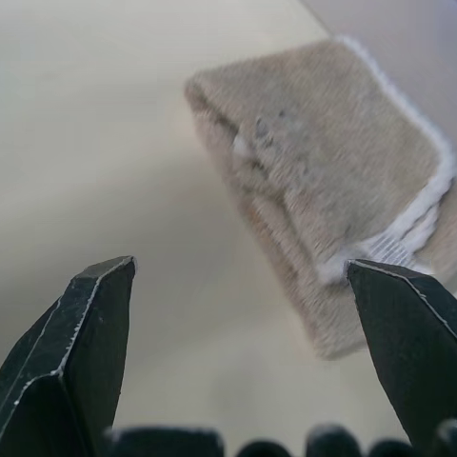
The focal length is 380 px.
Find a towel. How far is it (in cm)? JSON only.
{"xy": [337, 173], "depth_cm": 19.1}
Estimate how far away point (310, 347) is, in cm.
17.1
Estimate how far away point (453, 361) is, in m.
0.062
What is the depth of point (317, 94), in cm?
21.3
